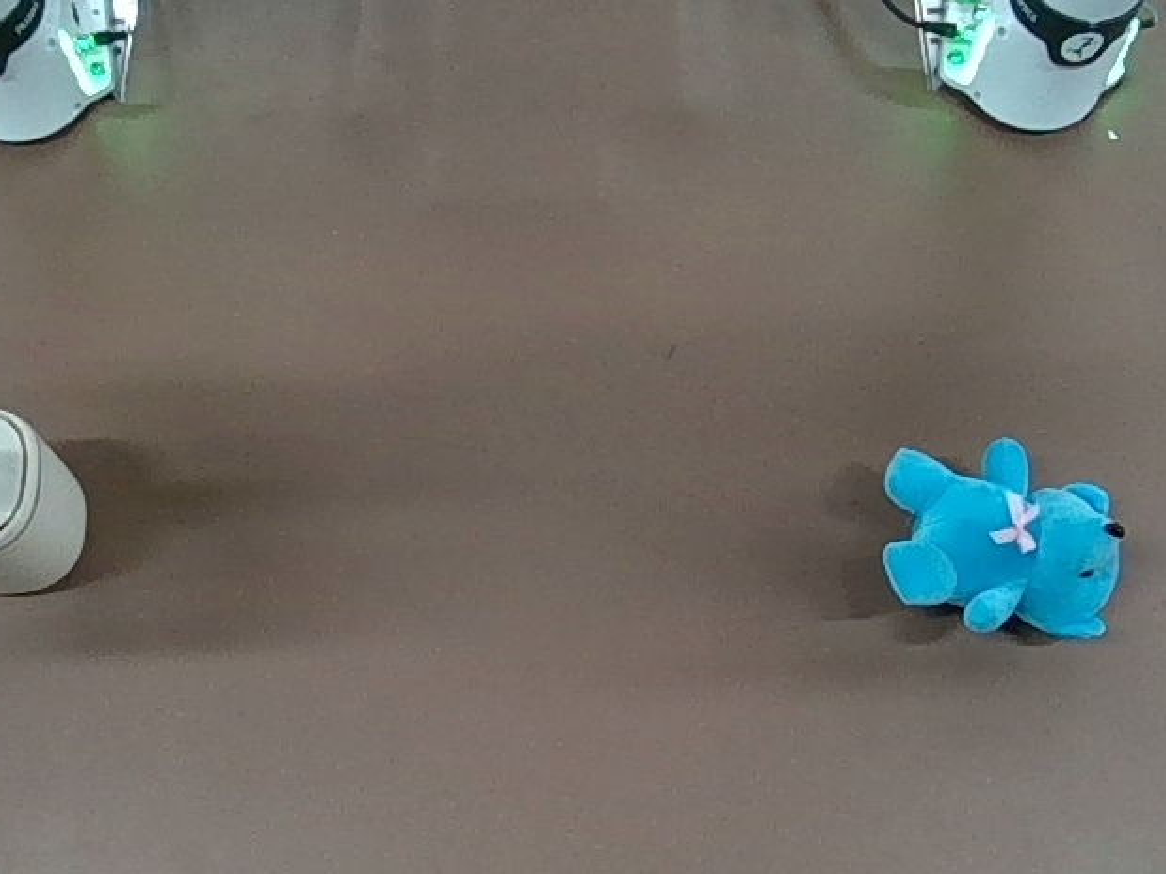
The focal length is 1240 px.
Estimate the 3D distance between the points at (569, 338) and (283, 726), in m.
0.453
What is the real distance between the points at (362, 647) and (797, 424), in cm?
45.3
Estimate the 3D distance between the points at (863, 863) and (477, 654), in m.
0.367
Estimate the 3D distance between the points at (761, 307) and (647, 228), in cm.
14.1
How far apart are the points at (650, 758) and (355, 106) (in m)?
0.731
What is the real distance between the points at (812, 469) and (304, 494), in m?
0.472
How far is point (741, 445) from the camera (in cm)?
115.6
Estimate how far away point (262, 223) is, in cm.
125.3
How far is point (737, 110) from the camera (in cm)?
129.5
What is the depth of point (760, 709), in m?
1.067
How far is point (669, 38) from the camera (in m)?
1.311
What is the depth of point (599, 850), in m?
1.032
